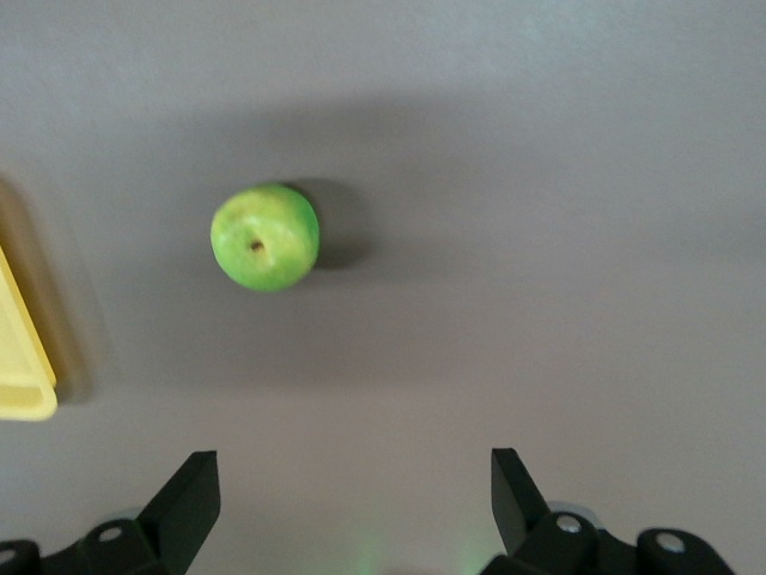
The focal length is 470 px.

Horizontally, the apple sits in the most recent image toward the left.
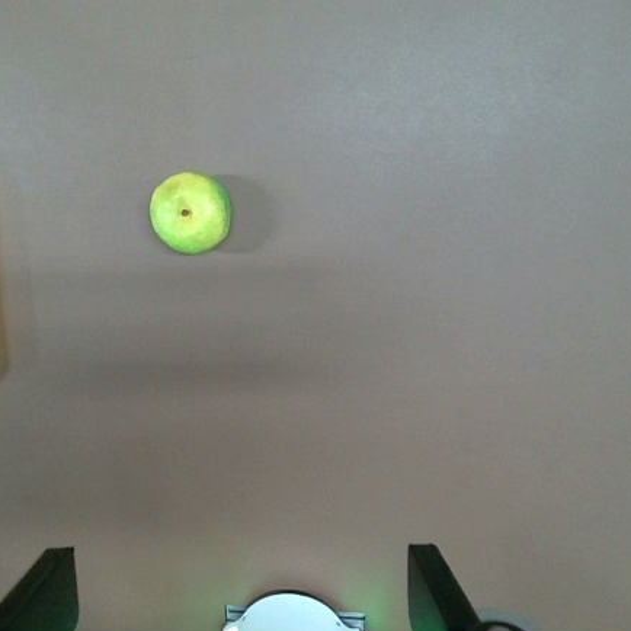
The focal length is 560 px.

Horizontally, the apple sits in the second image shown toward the left.
